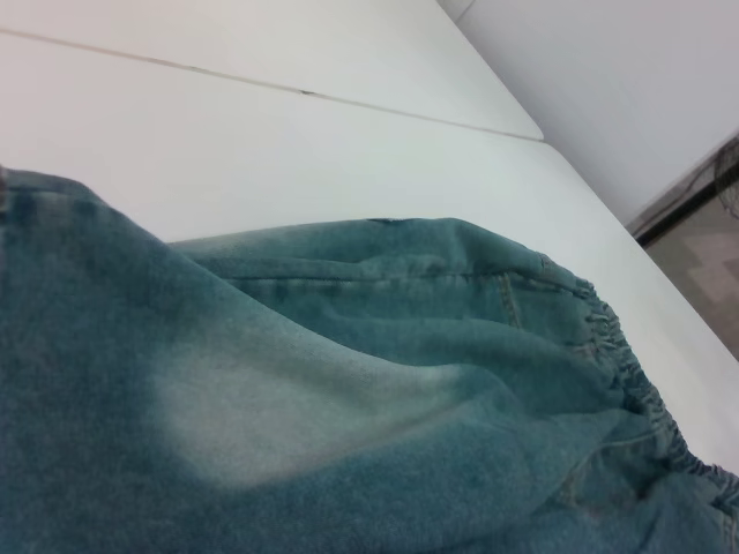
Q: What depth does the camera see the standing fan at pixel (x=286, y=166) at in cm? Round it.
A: Not in the image
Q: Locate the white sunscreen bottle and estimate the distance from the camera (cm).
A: Not in view
